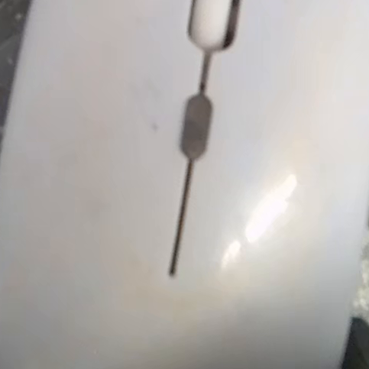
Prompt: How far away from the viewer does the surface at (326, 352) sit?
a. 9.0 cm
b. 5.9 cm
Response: a

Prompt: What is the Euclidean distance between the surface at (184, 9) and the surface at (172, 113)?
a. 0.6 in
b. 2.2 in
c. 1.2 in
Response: a

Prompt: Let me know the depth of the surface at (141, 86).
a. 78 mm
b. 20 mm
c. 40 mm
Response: a

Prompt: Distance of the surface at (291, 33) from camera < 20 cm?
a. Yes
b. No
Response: a

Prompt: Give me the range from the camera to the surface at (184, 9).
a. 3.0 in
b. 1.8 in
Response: a

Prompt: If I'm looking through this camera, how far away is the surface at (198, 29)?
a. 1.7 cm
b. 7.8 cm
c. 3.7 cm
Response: b

